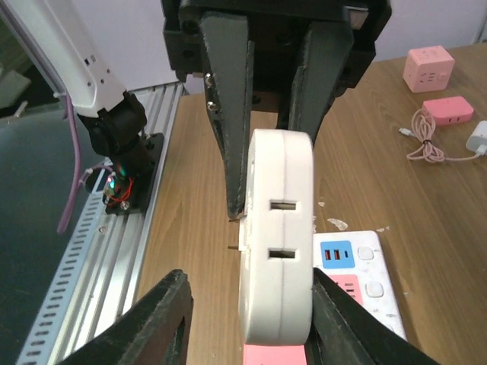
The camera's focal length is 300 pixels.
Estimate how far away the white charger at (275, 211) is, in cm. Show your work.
Real size ≈ 6.0 cm
Edge pixels: (275, 344), (276, 130)
Size in the image = √((276 - 275)² + (344 - 130)²) = 214 px
Depth = focal length × real size / size in the image = 300 × 6.0 / 214 = 8.4 cm
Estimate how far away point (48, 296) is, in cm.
40.0
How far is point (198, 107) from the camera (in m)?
0.67
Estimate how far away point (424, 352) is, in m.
0.28
